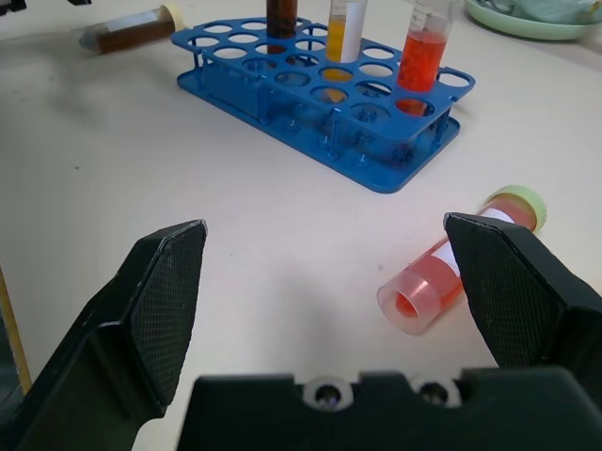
the blue plastic rack at 320,99–the spot at 125,27 distance - 255 mm
depth to the blue plastic rack at 320,99 - 266 mm
range to the brown-filled plastic tube at 127,29 - 385 mm
